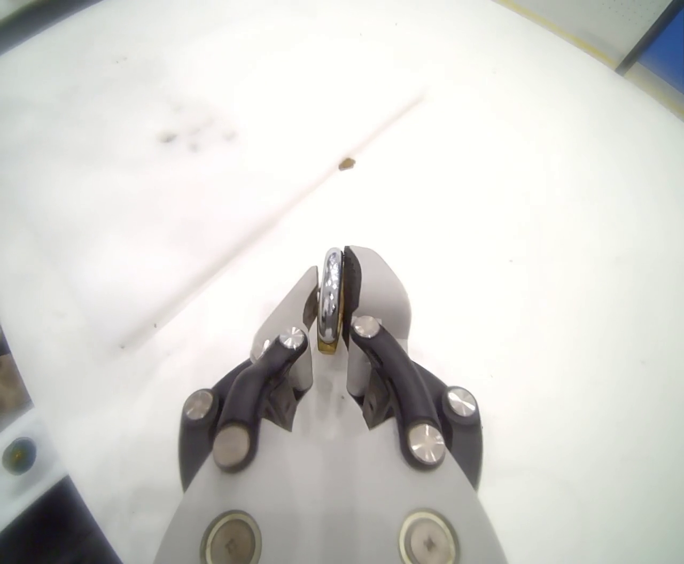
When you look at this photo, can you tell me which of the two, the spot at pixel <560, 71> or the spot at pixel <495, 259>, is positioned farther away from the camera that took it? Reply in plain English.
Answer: Comparing the spot at pixel <495, 259> and the spot at pixel <560, 71>, the more distant object is the spot at pixel <560, 71>.
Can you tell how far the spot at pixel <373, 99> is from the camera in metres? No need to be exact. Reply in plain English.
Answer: The camera sees the spot at pixel <373, 99> at a depth of 0.22 meters.
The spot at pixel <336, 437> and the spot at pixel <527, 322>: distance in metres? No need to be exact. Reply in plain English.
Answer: In the real scene, the spot at pixel <336, 437> and the spot at pixel <527, 322> are separated by 0.13 meters, point to point.
